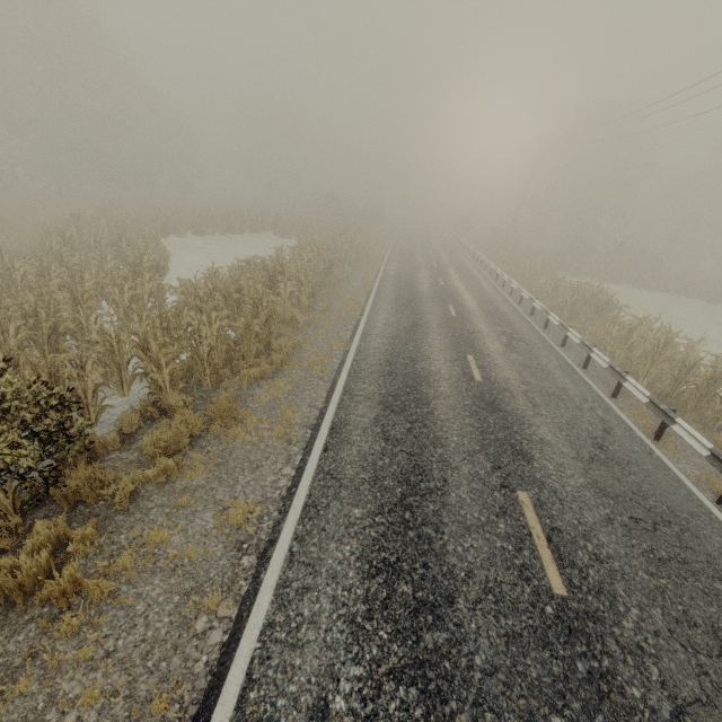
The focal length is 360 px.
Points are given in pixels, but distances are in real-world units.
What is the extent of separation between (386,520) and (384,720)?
7.37ft

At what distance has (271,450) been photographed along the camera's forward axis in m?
6.79

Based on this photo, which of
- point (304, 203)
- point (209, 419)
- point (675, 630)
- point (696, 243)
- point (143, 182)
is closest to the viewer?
point (675, 630)

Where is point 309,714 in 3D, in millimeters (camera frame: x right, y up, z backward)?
(-473, -3257, -3324)

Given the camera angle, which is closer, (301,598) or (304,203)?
(301,598)

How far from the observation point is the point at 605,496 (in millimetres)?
6324

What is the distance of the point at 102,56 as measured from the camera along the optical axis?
33719mm

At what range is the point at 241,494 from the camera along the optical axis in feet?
18.5

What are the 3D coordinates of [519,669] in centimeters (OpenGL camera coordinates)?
(166, -324, -379)

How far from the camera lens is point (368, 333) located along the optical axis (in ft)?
40.8

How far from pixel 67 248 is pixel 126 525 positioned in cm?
1358

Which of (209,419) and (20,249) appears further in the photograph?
(20,249)

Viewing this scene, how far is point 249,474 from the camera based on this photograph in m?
6.19

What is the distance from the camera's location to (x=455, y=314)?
15391mm

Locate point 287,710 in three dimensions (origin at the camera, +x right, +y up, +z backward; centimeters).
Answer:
(-68, -324, -335)

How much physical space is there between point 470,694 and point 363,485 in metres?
2.89

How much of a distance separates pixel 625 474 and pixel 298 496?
6.27 metres

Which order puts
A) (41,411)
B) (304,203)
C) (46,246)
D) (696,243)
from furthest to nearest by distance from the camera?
(304,203)
(696,243)
(46,246)
(41,411)

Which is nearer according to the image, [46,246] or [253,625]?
[253,625]

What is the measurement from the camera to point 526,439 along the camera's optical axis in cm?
760

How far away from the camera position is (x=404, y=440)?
7137 mm
